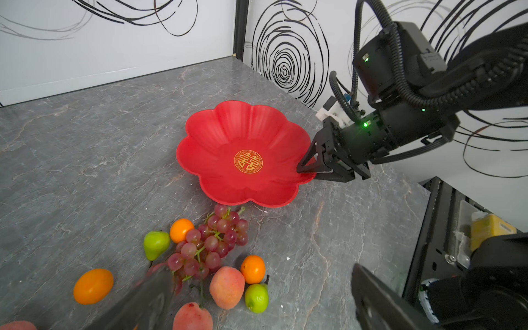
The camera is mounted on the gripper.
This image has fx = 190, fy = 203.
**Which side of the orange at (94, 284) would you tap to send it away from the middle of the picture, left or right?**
Right.

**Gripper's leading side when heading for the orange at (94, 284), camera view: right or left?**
Left.

